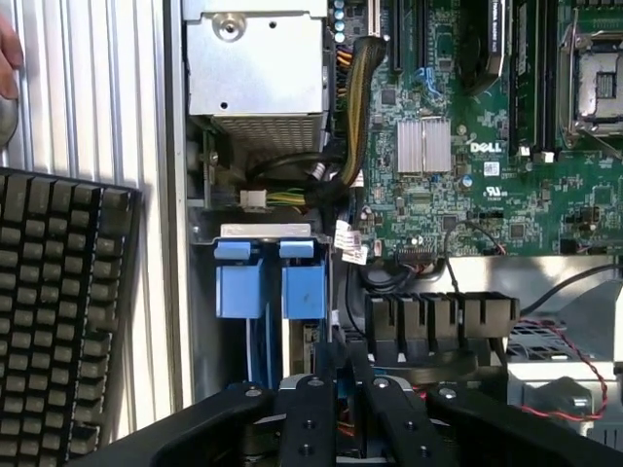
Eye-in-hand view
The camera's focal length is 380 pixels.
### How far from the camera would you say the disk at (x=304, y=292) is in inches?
Roughly 7.5 in

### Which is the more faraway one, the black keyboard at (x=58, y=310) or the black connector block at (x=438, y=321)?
The black keyboard

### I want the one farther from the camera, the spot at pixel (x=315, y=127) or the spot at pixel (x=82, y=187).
The spot at pixel (x=82, y=187)

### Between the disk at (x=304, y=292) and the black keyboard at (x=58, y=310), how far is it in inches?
Roughly 9.7 in

